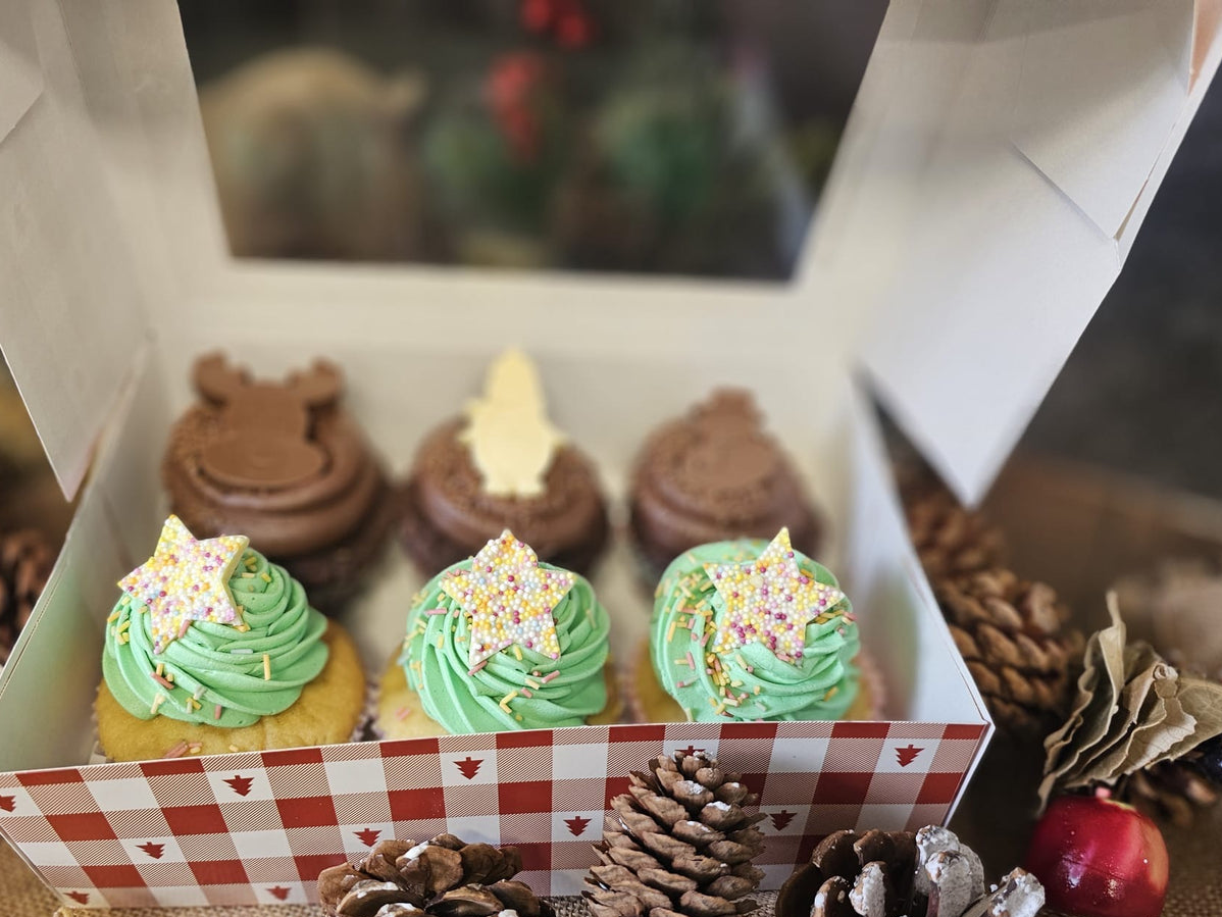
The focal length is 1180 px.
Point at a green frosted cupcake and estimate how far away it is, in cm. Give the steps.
Position in the image: (500, 652)
Edge pixels: (382, 681), (609, 622)
Span in pixels = √((609 − 382)² + (681 − 622)²) = 235 px
Physical span ≈ 6.3 cm
Depth = focal length × physical span ÷ span in pixels = 1180 × 6.3 ÷ 235 = 31.6 cm
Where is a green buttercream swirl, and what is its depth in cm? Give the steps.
Position in the image: (222, 655)
Edge pixels: (107, 684), (325, 625)
Span in pixels = √((325 − 107)² + (684 − 625)²) = 226 px
Physical span ≈ 6.1 cm
Depth = focal length × physical span ÷ span in pixels = 1180 × 6.1 ÷ 226 = 31.8 cm
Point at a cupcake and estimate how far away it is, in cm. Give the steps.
Position in the image: (222, 656)
Edge pixels: (107, 635), (364, 682)
Span in pixels = √((364 − 107)² + (682 − 635)²) = 261 px
Physical span ≈ 7.1 cm
Depth = focal length × physical span ÷ span in pixels = 1180 × 7.1 ÷ 261 = 32.1 cm
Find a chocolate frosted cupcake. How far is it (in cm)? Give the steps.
Position in the image: (283, 475)
Edge pixels: (195, 384), (374, 563)
Span in pixels = √((374 − 195)² + (563 − 384)²) = 253 px
Physical span ≈ 8.4 cm
Depth = focal length × physical span ÷ span in pixels = 1180 × 8.4 ÷ 253 = 39.2 cm
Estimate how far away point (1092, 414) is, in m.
0.55
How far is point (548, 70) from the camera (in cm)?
50.0
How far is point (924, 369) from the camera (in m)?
0.42
